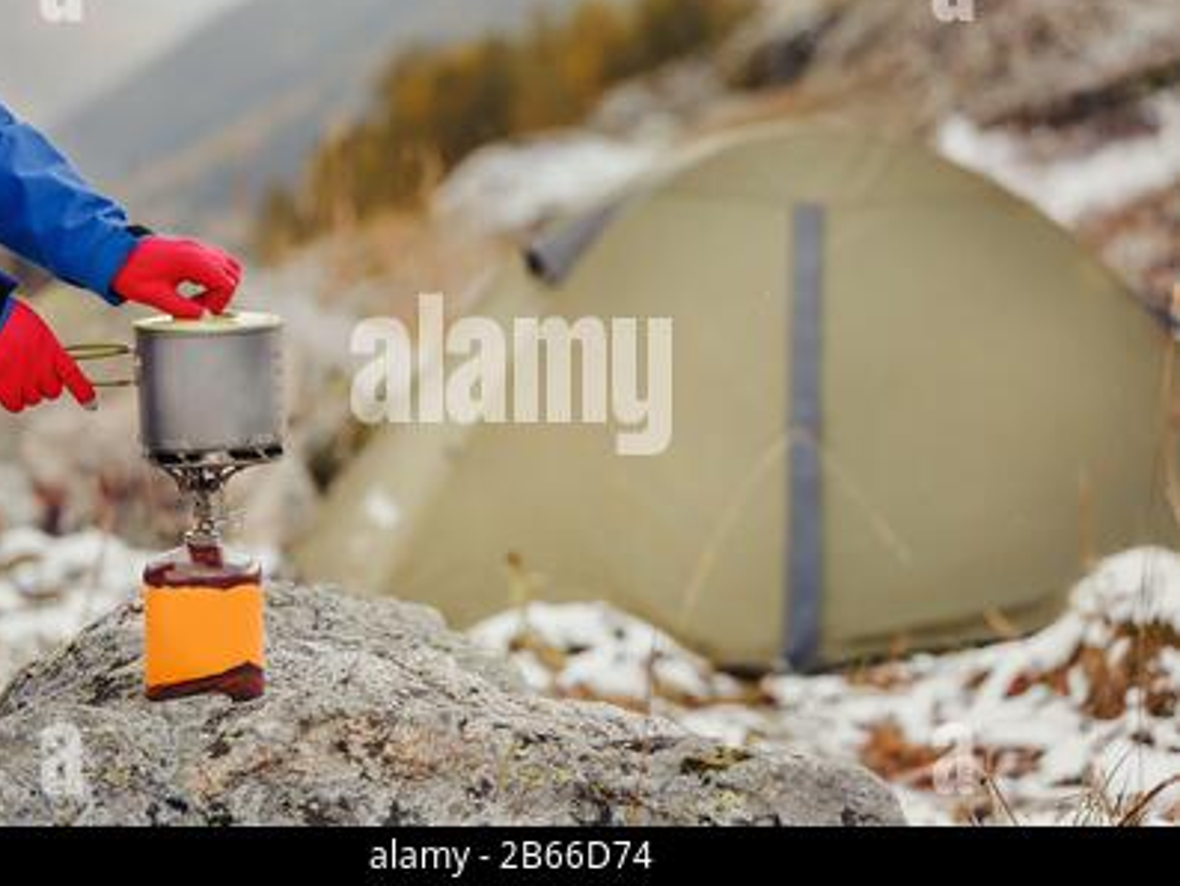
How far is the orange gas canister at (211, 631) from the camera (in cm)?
234.0
